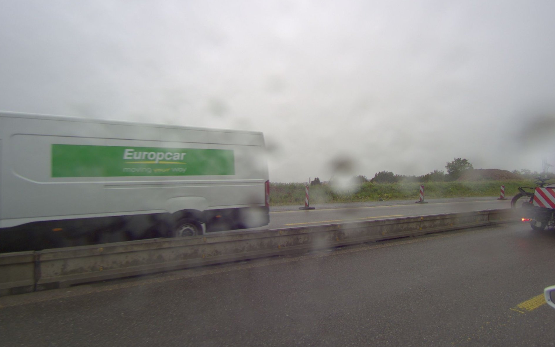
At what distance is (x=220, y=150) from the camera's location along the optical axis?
21.1 feet

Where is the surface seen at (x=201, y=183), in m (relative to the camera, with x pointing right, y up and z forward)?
(-1.63, -0.20, 6.13)

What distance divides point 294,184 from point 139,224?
361 centimetres

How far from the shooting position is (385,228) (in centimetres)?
727

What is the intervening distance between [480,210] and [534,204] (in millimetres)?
1164

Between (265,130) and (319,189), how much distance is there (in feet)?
65.2

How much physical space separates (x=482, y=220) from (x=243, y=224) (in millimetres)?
6596

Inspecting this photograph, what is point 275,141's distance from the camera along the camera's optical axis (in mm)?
7155

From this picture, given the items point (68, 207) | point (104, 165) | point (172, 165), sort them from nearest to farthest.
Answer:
1. point (68, 207)
2. point (104, 165)
3. point (172, 165)

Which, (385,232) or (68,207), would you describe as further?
(385,232)

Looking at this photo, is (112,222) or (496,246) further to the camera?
(496,246)

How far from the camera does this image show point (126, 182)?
546 centimetres

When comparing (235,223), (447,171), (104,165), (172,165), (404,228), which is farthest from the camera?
(447,171)

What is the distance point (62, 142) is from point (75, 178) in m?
0.61

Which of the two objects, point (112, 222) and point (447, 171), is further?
point (447, 171)

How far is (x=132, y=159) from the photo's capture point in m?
5.52

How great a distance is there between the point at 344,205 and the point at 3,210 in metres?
13.9

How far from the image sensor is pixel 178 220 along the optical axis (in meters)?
5.81

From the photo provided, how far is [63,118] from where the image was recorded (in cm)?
506

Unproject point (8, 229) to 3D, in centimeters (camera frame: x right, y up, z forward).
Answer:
(-421, -85, 453)

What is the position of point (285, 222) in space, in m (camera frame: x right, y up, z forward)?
(0.20, -1.16, 7.10)

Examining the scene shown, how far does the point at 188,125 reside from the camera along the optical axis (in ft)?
20.3

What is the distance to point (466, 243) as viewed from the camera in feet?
26.4
